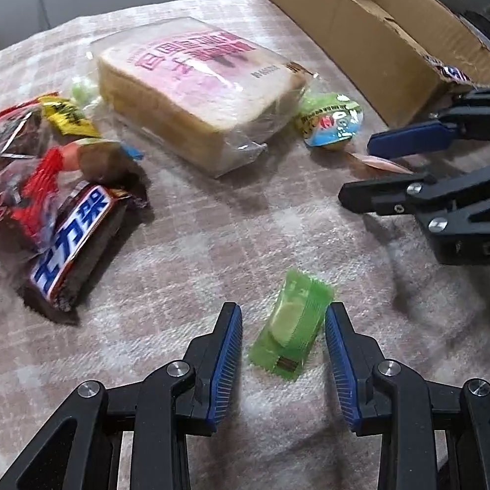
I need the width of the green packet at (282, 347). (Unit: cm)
2.2cm
